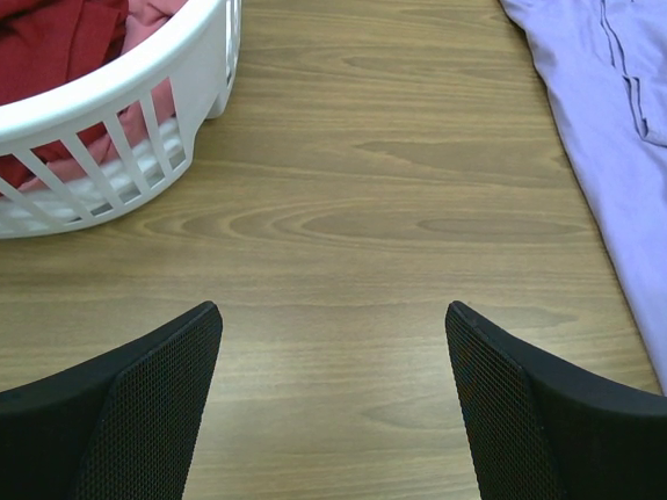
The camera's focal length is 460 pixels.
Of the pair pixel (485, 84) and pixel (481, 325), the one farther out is pixel (485, 84).
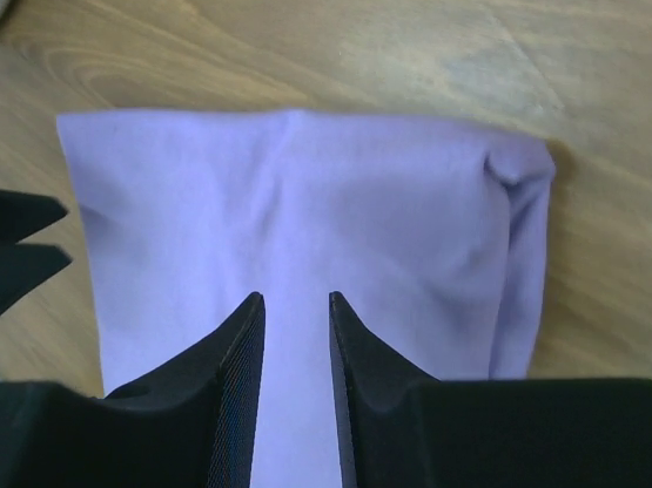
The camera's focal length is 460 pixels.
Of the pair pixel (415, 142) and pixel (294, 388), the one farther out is pixel (294, 388).
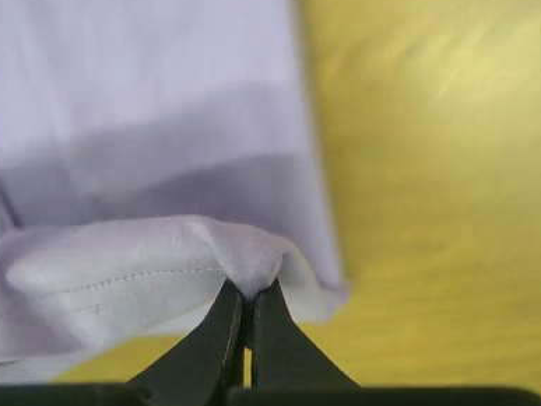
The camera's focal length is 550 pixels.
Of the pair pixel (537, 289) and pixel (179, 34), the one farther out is pixel (537, 289).
